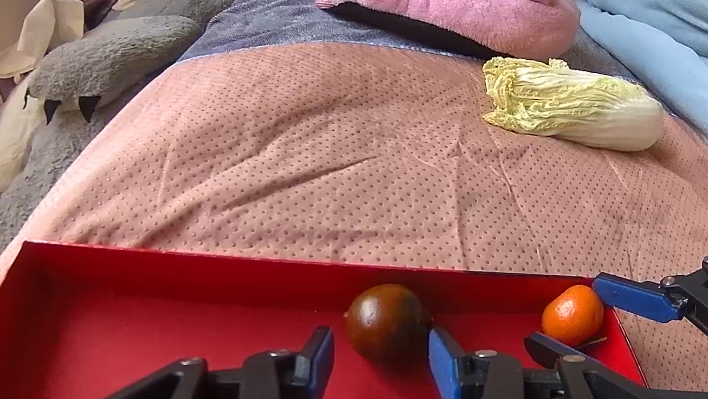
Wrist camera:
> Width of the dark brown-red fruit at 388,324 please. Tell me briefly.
About 3.9 cm.
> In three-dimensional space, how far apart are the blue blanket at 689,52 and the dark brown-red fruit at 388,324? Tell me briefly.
Roughly 69.3 cm.
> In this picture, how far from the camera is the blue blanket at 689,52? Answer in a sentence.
The depth is 47.6 cm.
